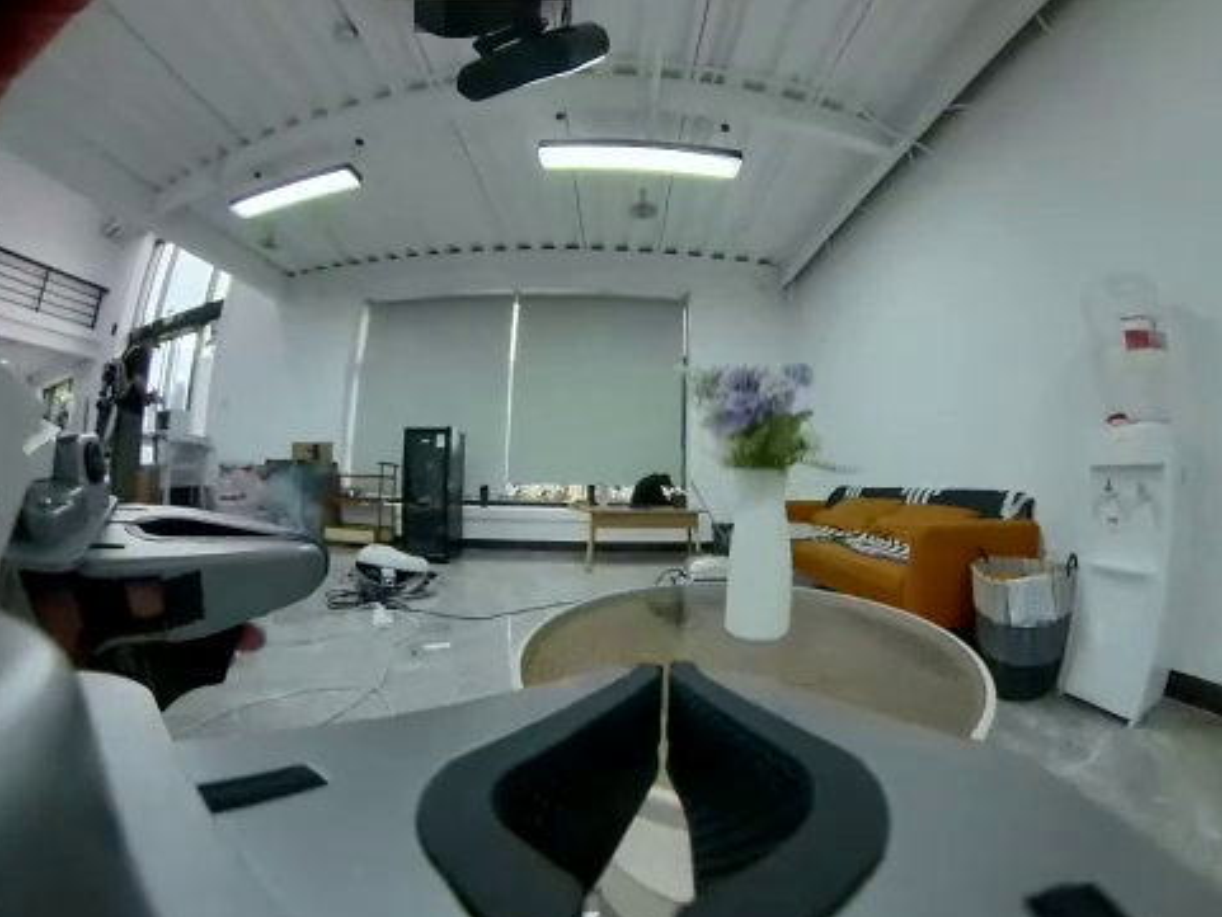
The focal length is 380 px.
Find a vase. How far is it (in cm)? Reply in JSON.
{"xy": [760, 542], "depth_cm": 50.2}
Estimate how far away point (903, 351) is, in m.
2.084
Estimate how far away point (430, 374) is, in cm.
340.1
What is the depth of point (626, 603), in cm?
65.7
